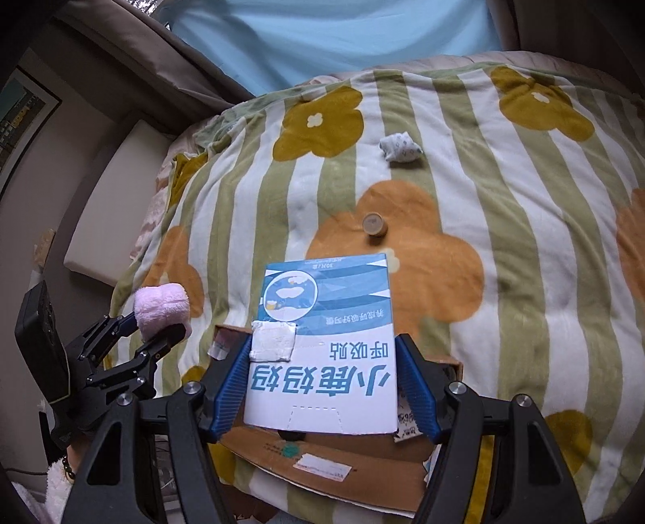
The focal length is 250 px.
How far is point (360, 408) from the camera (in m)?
0.088
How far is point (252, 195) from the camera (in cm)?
50.1
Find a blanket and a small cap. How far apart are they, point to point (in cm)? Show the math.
Blanket: at (514, 244), depth ≈ 25.5 cm
Small cap: at (375, 224), depth ≈ 35.9 cm
Offset across the image ≈ 18.0 cm
Depth offset = 35.9 − 25.5 = 10.4 cm
Distance = √(offset across the image² + depth offset²) = √(18.0² + 10.4²) = 20.8 cm
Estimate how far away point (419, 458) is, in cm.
23.8
